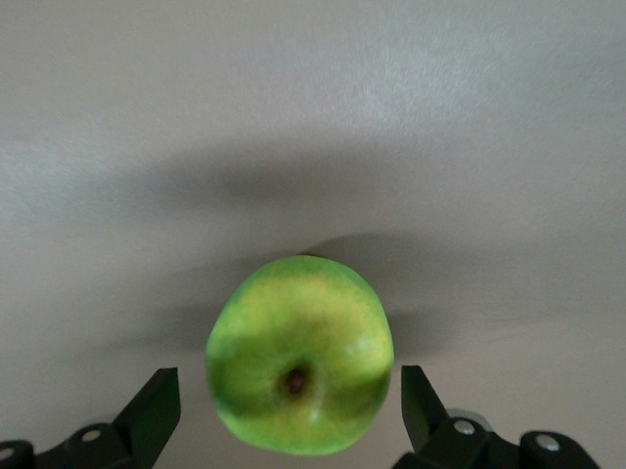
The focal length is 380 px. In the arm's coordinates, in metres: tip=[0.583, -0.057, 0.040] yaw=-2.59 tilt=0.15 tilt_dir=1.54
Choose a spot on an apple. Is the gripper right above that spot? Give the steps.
Apple: pixel (299, 368)
Where the gripper would land: (290, 373)
Error right in the picture ≈ 0.007 m
Error up in the picture ≈ 0.016 m
Picture right, in the arm's axes = (cos(yaw), sin(yaw)) = (cos(-2.59), sin(-2.59)) = (-0.852, -0.524)
Picture up, in the arm's axes = (-sin(yaw), cos(yaw)) = (0.524, -0.852)
Move = error right × picture right + error up × picture up = 0.007 × (-0.852, -0.524) + 0.016 × (0.524, -0.852) = (0.002, -0.017) m
New position = tip + move = (0.583, -0.057) + (0.002, -0.017) = (0.585, -0.074) m
Length of the move = √(0.002² + (-0.017)²) = 0.017 m
Lined up (within 0.02 m)? 0.017 < 0.02, so yes
